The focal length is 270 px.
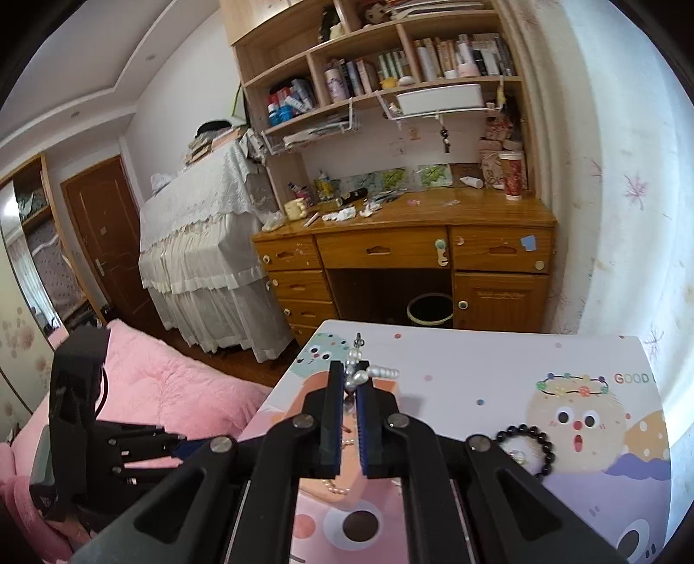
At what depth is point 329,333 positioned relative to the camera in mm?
528

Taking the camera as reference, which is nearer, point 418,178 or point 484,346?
point 484,346

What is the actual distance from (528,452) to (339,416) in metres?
0.299

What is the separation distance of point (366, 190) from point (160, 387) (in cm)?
122.5

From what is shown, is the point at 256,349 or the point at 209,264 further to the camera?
the point at 256,349

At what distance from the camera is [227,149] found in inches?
42.20

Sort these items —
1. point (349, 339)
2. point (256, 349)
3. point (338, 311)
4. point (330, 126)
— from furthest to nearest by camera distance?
point (256, 349)
point (338, 311)
point (330, 126)
point (349, 339)

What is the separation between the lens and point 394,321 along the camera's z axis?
1558 millimetres

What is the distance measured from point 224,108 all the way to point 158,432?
6.494ft

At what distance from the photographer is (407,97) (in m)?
0.726

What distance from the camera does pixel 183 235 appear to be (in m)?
1.331

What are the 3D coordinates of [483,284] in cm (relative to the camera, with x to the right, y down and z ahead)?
(44.2, -4.8, 79.1)

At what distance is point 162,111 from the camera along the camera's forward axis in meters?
1.530

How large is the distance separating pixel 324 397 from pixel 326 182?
1.395 metres

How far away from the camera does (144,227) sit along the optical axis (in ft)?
5.690

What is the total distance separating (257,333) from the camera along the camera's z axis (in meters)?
1.336

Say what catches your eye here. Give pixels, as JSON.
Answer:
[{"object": "long pearl-and-chain necklace", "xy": [362, 374]}]

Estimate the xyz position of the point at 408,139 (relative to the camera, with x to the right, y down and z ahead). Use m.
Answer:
(0.287, -0.762, 1.083)
